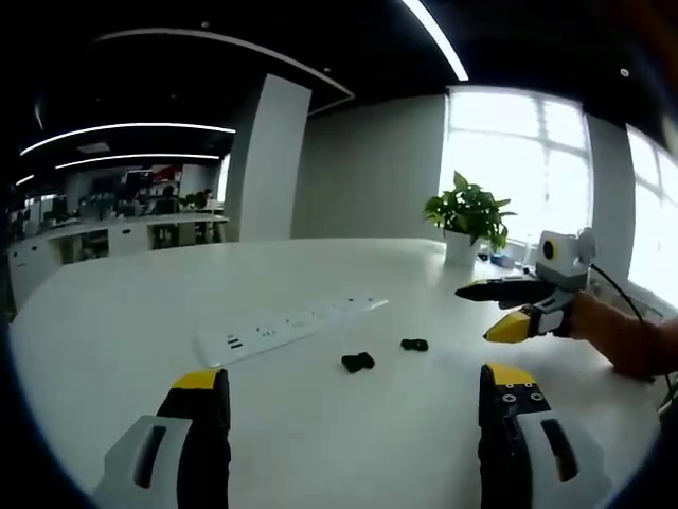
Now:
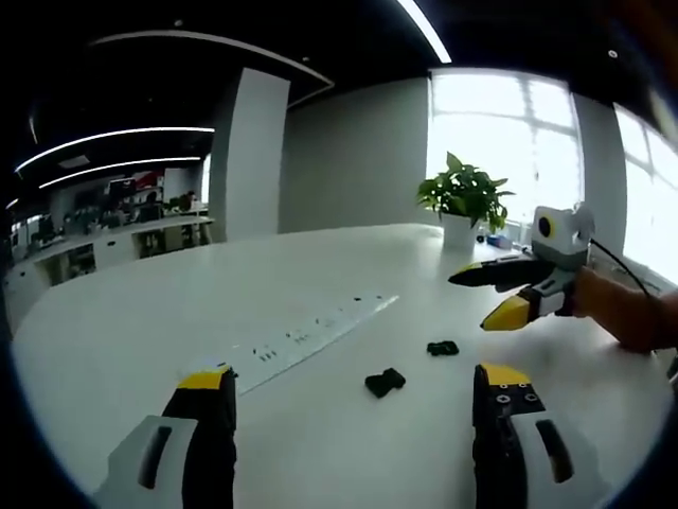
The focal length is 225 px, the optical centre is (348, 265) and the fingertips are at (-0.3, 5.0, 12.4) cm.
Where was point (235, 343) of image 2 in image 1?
[239, 326]
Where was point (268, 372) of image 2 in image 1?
[266, 346]
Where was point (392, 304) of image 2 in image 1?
[380, 306]
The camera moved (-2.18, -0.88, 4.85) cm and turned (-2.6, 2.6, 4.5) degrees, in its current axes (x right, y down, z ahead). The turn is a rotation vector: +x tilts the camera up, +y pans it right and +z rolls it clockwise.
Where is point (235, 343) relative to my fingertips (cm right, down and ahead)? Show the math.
In image 1: (239, 326)
Lens distortion: too large to triangulate
Depth by eye ≈ 19.5 cm
Right of the camera ≈ -11.3 cm
Down from the camera ≈ 7.7 cm
Offset = (right, down, depth) - fingertips = (-11.3, 7.7, 19.5) - (-0.3, 5.0, 12.4) = (-11.0, 2.7, 7.1) cm
If I closed now, would that point be between the fingertips? no
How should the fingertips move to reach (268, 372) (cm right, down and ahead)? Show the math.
In image 1: (266, 346)
Lens distortion: too large to triangulate
Depth by eye ≈ 16.4 cm
Right of the camera ≈ -6.7 cm
Down from the camera ≈ 8.9 cm
Offset = (right, down, depth) - fingertips = (-6.7, 8.9, 16.4) - (-0.3, 5.0, 12.4) = (-6.4, 3.9, 4.0) cm
If I closed now, would that point be between the fingertips? no
